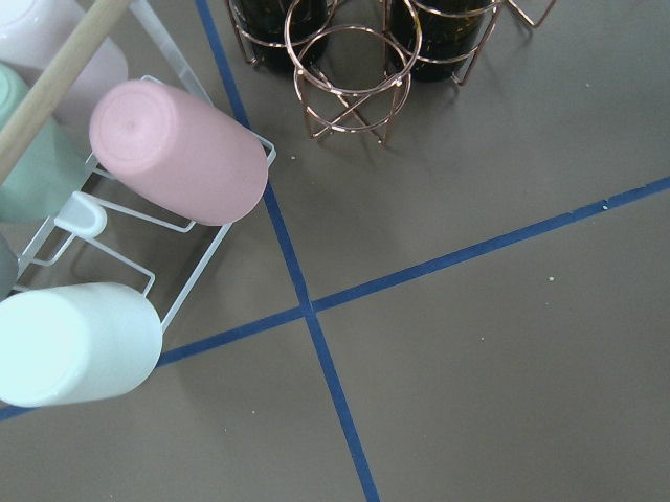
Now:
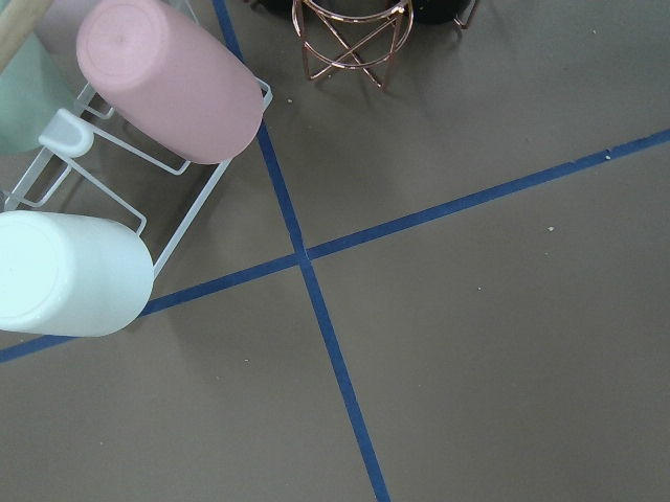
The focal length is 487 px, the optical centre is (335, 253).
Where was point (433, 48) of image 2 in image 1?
[432, 104]
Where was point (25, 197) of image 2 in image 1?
[36, 256]
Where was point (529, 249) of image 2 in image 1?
[529, 299]
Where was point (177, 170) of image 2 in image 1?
[184, 228]
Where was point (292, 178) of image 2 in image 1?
[296, 232]
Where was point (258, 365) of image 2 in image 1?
[265, 417]
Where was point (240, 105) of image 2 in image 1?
[245, 173]
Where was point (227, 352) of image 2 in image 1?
[235, 405]
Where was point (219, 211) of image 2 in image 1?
[226, 266]
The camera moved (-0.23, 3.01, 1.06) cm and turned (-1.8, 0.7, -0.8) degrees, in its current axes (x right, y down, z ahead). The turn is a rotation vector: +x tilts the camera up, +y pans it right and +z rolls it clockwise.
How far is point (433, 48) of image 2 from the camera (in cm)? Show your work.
In image 1: (432, 104)
Lens distortion: small
Corrected for the turn = (432, 104) rotated by (1.8, -0.7, 0.8) degrees = (429, 89)
Disparity in y = 89 - 48 = 41 px
Pixels from centre = 89 - 253 = -164 px
Depth = (focal length · move down - pixels from centre · move ahead) / disparity = (487 · 3.01 - (-164) · 1.06) / 41 = (1465.87 - (-173.84)) / 41 = 1639.71 / 41 = 40.0 cm
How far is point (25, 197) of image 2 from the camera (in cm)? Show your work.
In image 1: (36, 256)
Lens distortion: small
Corrected for the turn = (36, 256) rotated by (1.8, -0.7, 0.8) degrees = (28, 236)
Disparity in y = 236 - 197 = 39 px
Pixels from centre = 236 - 253 = -17 px
Depth = (focal length · move down - pixels from centre · move ahead) / disparity = (487 · 3.01 - (-17) · 1.06) / 39 = (1465.87 - (-18.02)) / 39 = 1483.89 / 39 = 38.0 cm
